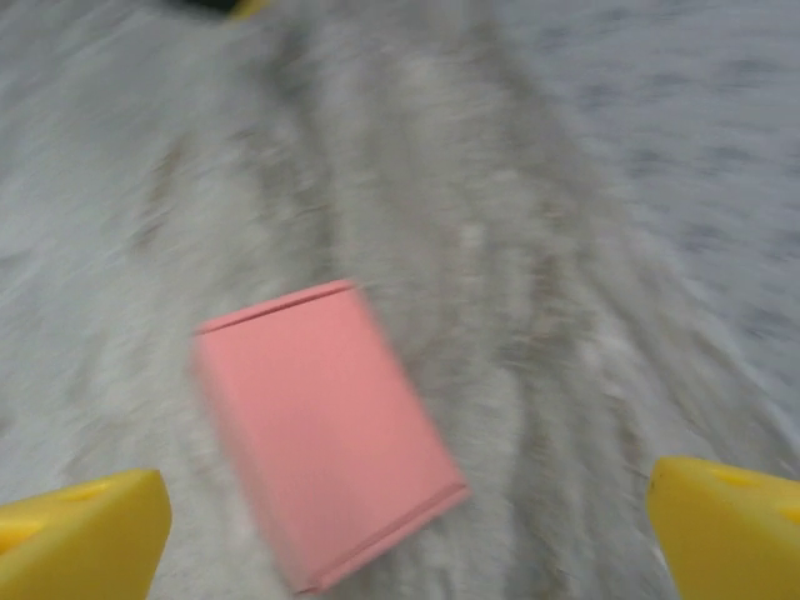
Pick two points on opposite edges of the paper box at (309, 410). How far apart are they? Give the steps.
Physical size ≈ 15.4 cm
Edge pixels: (253, 306), (385, 549)
Apparent size = sqrt((385 - 253)^2 + (549 - 306)^2) = 277 px
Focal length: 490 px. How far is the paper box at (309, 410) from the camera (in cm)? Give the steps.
Distance = focal length * physical size / apparent size = 490 * 15.4 / 277 = 27.2 cm
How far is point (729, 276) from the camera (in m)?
0.55
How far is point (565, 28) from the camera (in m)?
0.67
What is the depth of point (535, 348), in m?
0.42
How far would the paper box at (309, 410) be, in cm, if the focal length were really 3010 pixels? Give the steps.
Distance = focal length * physical size / apparent size = 3010 * 15.4 / 277 = 167.3 cm
